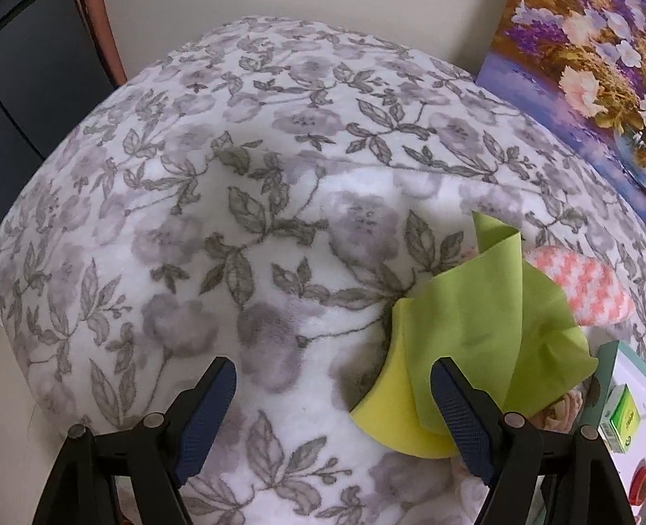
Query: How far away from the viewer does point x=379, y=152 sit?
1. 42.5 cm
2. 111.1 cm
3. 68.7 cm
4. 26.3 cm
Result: 4.
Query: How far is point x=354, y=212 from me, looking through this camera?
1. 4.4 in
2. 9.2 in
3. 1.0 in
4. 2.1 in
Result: 2.
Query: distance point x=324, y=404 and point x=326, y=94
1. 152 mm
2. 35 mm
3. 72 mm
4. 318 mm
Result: 4.
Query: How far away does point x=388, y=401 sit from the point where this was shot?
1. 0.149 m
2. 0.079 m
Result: 1.
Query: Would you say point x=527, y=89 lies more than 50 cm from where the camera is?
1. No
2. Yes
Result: 1.
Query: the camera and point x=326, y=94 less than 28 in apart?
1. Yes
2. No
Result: 1.
